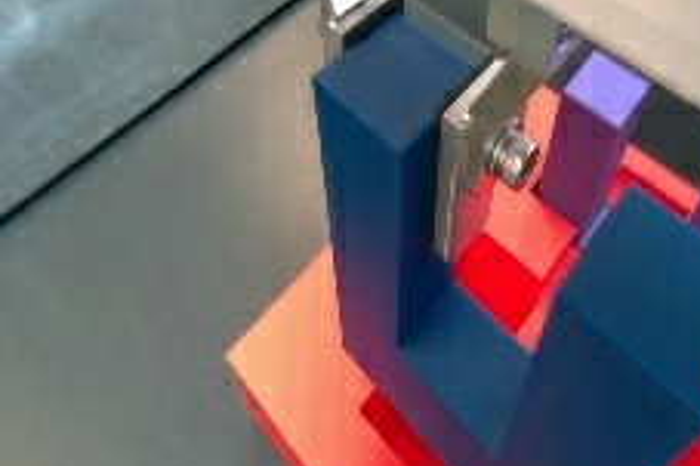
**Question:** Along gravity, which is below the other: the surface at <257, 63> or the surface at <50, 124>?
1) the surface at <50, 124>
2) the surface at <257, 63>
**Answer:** 2

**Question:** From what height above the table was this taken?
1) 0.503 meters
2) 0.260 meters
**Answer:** 2

